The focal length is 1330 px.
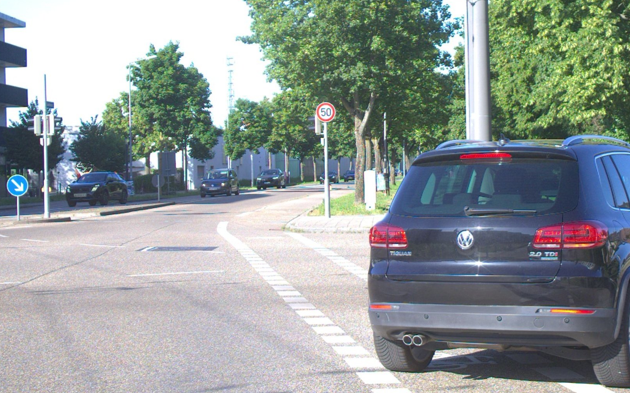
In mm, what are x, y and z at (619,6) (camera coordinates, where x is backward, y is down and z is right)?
(-29894, -4262, 6857)

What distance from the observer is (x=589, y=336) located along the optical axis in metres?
8.06

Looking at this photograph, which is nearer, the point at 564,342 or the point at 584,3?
the point at 564,342

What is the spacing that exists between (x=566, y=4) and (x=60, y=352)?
938 inches

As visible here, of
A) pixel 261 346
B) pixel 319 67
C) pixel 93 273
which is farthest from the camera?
pixel 319 67

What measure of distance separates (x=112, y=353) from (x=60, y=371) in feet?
3.27

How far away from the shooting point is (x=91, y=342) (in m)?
11.3

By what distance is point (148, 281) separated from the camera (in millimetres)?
17083

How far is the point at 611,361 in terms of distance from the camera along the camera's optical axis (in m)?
8.32

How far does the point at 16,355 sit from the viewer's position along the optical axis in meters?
10.6

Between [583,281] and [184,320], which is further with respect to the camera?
[184,320]

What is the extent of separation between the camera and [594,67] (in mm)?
30806

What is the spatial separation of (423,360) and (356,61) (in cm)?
4141

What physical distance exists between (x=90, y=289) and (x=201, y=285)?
1.37 m

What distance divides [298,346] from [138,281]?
6.42 m

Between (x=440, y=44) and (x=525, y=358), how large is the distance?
4164 centimetres

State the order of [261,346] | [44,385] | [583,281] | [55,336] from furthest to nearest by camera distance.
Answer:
[55,336] → [261,346] → [44,385] → [583,281]

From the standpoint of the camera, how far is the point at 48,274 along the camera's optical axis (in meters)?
18.2

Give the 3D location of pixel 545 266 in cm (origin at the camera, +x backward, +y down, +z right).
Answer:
(-810, 43, 140)

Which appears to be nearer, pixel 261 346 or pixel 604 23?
pixel 261 346

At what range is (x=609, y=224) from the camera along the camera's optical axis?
8326 mm

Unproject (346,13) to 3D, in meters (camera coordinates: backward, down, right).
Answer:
(-47.43, -6.47, 1.13)

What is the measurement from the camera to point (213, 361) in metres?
10.3
